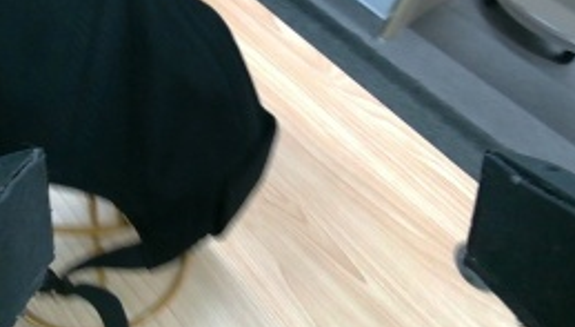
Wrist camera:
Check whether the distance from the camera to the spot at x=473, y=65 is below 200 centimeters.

yes

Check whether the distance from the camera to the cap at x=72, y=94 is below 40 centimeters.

yes

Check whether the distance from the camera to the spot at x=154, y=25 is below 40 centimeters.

yes

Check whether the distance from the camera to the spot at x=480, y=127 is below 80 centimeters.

no

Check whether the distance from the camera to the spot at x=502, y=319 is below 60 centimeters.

yes

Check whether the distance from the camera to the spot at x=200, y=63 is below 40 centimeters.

yes

